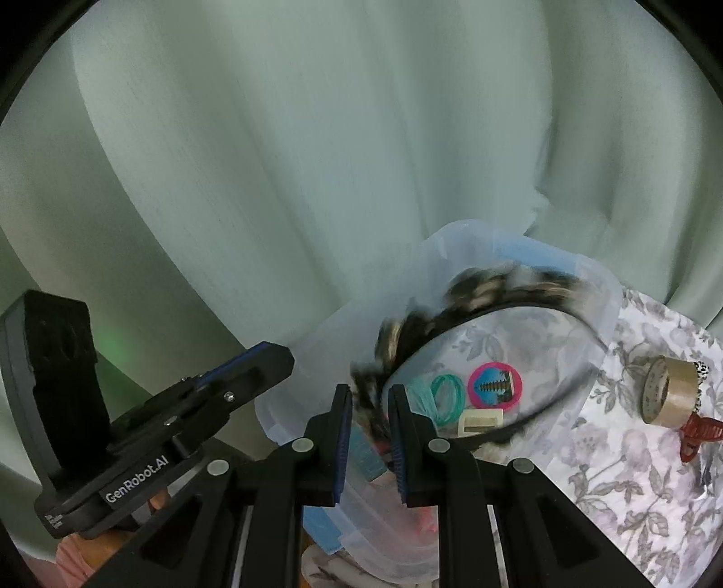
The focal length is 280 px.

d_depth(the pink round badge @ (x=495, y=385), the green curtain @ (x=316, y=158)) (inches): 3.4
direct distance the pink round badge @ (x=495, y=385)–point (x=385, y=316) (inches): 6.6
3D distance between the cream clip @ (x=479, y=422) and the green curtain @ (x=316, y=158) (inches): 12.3
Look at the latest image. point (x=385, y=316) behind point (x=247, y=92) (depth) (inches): 4.7
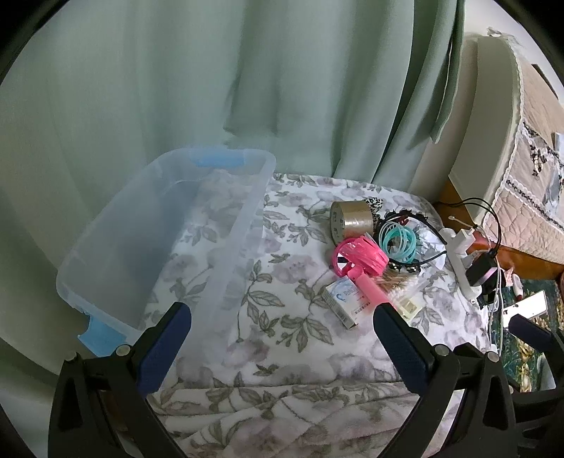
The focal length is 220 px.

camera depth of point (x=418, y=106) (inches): 13.0
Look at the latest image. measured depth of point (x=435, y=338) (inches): 10.4
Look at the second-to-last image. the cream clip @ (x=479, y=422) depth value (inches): 10.5
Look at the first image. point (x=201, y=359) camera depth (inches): 10.9
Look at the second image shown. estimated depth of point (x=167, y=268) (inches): 13.7
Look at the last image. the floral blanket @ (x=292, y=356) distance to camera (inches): 10.2
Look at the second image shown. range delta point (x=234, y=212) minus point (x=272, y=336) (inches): 6.9
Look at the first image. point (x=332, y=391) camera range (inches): 10.6
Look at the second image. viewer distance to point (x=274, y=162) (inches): 11.3
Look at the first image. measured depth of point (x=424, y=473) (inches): 2.9
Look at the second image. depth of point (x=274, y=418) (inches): 6.5
